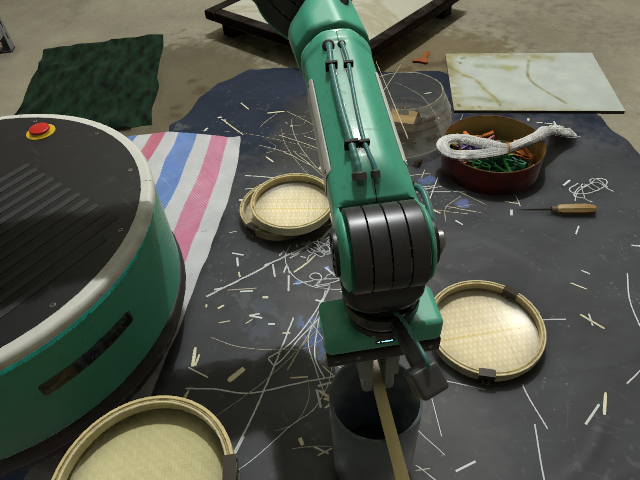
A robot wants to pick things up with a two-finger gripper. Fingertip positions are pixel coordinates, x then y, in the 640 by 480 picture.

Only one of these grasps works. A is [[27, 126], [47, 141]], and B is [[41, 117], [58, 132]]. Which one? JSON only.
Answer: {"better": "A", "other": "slips"}

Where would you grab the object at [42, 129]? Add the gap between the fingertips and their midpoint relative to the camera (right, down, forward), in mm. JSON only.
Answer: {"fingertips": [[23, 137], [56, 126]], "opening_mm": 55, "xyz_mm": [-476, -183, 877]}

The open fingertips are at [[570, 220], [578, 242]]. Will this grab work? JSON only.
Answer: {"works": false, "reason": "misses"}

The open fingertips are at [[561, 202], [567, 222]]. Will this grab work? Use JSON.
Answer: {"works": true}

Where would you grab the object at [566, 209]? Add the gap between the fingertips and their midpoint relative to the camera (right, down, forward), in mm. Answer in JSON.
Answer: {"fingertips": [[569, 203], [577, 222]], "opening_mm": 58, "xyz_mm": [518, -56, 1053]}

